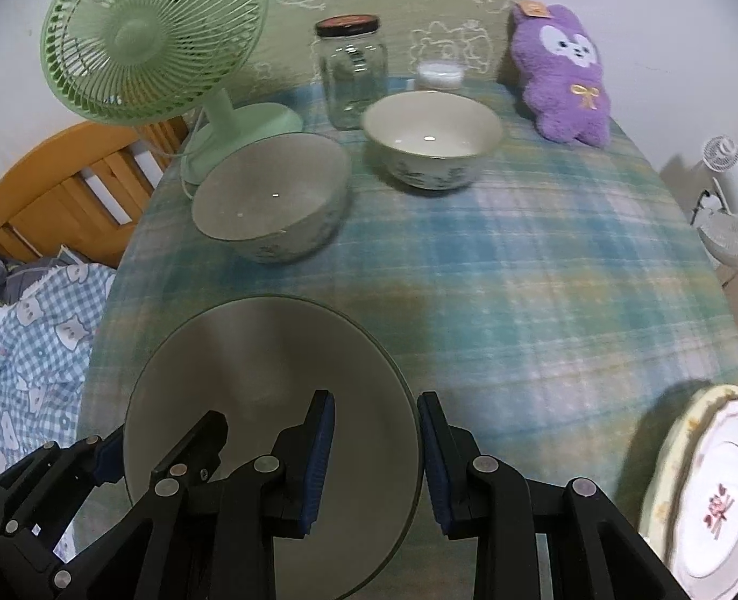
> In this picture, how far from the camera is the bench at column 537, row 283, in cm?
~24.6 centimetres
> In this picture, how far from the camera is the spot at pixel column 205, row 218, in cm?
~22.6 centimetres
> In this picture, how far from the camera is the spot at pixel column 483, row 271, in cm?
~25.5 centimetres
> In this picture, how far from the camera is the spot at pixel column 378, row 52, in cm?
~28.8 centimetres
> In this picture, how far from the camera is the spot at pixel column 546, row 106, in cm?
~32.5 centimetres
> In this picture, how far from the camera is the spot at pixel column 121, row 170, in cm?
~47.6 centimetres
